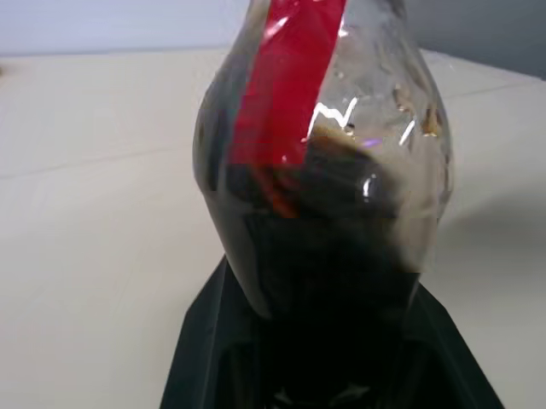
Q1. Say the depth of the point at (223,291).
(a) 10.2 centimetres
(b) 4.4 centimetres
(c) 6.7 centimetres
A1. c

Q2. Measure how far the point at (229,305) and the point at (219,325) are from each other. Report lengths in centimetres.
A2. 0.5 centimetres.

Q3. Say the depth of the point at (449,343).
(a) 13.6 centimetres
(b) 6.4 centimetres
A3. b

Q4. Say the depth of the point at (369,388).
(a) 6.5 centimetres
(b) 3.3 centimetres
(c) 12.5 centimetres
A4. a

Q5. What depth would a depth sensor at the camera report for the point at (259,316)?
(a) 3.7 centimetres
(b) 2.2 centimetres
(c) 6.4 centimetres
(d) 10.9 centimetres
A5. c

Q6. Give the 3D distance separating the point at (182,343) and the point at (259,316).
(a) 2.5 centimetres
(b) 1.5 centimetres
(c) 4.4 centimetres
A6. b

